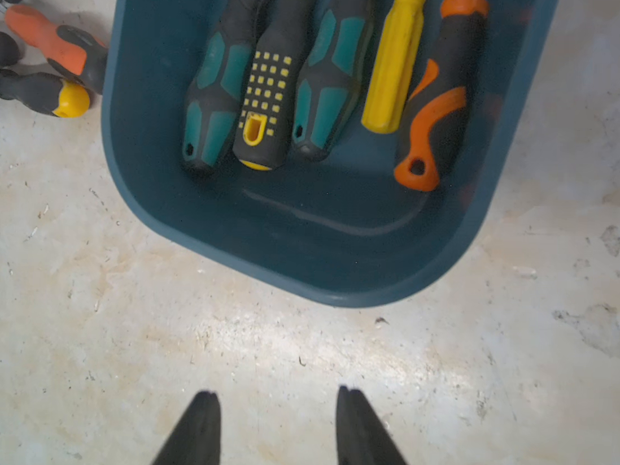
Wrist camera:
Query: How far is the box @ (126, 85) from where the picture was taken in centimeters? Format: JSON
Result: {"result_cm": 17.9}
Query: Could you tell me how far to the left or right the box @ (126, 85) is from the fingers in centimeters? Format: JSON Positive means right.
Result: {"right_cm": -7.4}
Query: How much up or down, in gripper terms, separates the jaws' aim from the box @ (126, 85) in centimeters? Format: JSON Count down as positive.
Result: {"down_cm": -4.5}
